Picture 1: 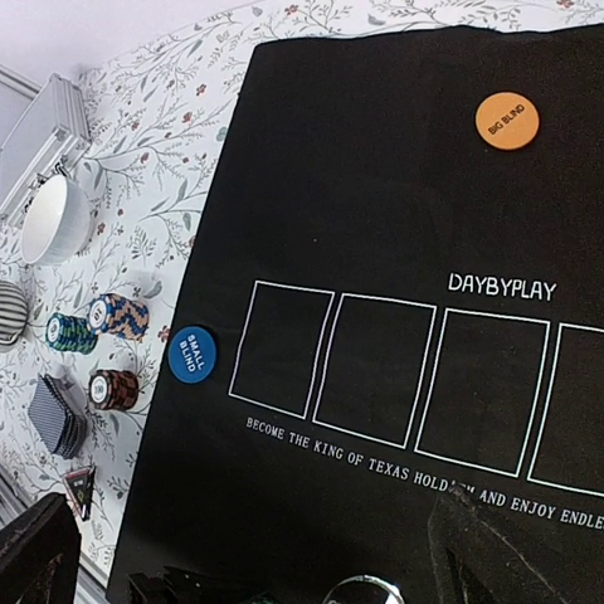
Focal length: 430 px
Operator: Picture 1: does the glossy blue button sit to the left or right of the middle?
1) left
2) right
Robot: 1
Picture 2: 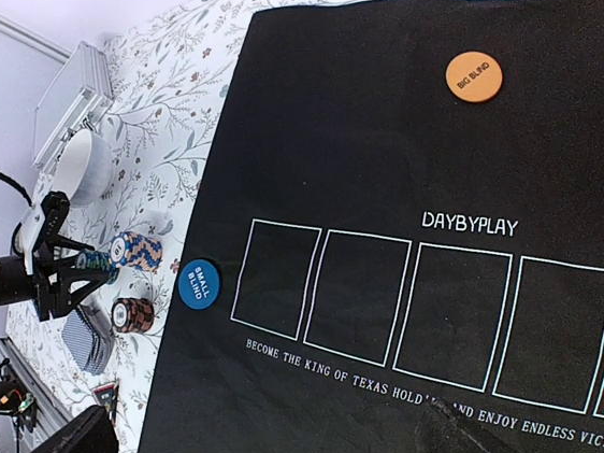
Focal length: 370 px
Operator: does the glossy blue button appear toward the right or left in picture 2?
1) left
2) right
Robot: 1
